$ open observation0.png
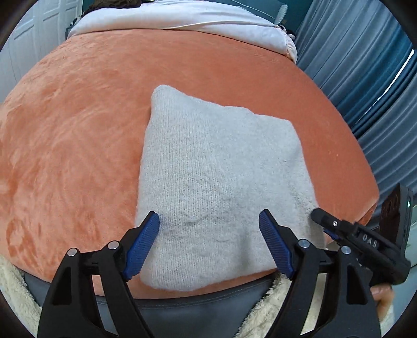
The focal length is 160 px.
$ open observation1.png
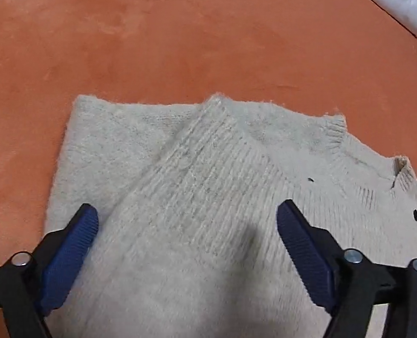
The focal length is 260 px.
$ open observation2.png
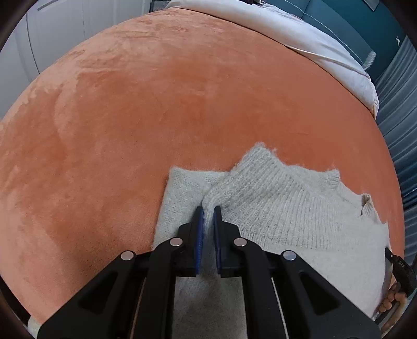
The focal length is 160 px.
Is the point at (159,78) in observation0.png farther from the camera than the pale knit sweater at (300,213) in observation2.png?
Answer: Yep
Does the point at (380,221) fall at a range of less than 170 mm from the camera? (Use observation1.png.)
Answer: Nope
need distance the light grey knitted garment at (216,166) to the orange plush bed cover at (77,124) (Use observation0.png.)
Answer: 259 mm
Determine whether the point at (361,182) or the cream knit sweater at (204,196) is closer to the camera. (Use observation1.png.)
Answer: The cream knit sweater at (204,196)
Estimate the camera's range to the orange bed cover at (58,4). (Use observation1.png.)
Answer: 165 mm
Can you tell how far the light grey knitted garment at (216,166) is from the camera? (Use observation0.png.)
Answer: 166 mm
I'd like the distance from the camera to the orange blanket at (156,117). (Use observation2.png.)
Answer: 160 mm
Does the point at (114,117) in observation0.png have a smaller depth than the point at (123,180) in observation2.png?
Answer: Nope
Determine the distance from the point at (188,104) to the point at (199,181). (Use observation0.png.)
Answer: 120 mm
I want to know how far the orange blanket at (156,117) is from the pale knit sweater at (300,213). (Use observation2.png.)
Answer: 188 mm
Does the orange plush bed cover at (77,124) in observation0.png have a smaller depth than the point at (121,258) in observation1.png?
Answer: Nope
